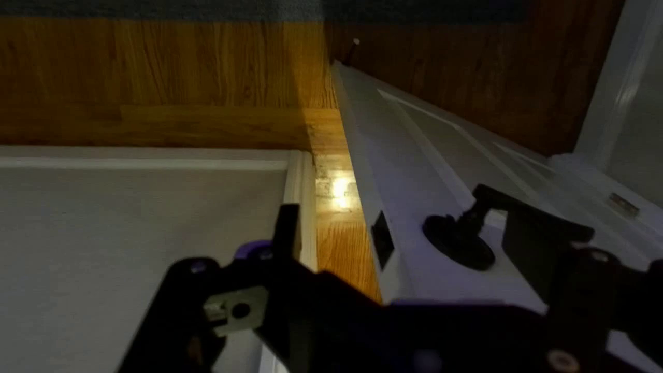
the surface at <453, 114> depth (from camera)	1190 millimeters.
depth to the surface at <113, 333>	611 millimeters.
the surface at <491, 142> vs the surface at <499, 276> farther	The surface at <491, 142>.
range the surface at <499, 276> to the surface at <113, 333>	600 millimeters.
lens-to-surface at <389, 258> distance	281 millimeters.
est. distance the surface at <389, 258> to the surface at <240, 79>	1033 millimeters.
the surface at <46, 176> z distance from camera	1013 millimeters.
